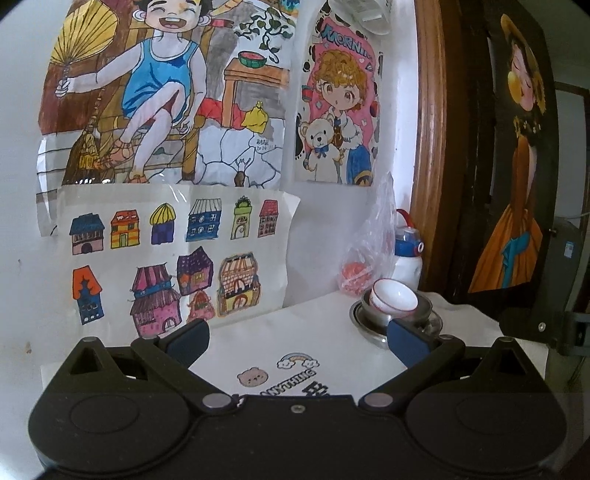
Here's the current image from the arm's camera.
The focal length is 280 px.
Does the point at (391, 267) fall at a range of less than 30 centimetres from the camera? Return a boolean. False
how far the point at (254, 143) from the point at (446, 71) 53.7 centimetres
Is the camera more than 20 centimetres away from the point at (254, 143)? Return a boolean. True
